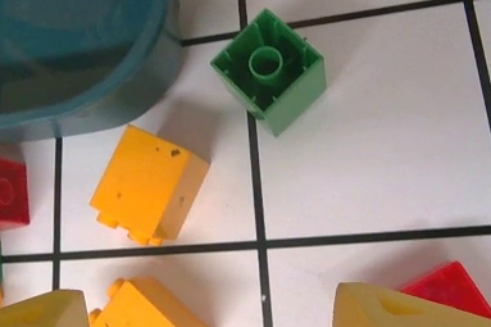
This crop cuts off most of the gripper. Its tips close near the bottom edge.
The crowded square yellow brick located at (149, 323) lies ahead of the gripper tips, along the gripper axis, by 71 mm.
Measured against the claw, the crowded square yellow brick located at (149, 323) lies left.
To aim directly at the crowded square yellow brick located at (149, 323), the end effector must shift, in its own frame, down.
